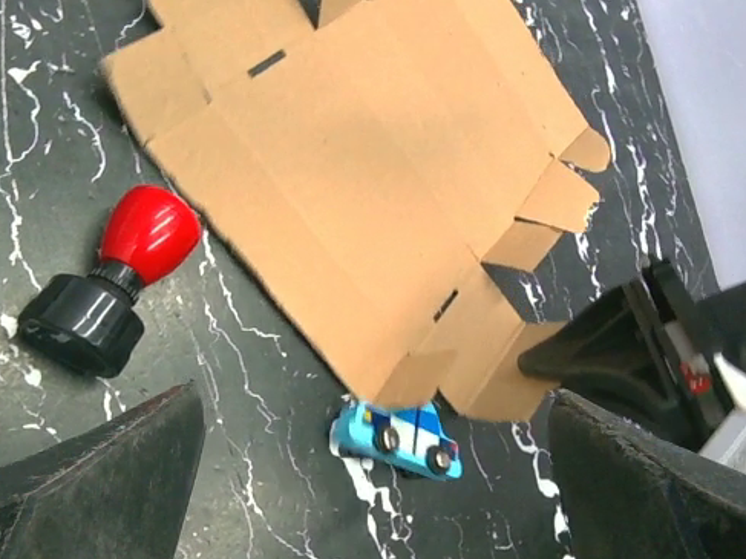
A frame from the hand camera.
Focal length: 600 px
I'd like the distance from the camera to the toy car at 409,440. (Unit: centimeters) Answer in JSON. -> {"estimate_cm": 32.3}
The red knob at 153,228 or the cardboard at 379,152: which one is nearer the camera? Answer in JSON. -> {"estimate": "red knob"}
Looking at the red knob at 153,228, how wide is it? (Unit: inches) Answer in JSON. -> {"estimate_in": 1.3}
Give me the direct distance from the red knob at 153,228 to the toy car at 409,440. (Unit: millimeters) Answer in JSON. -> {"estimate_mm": 168}
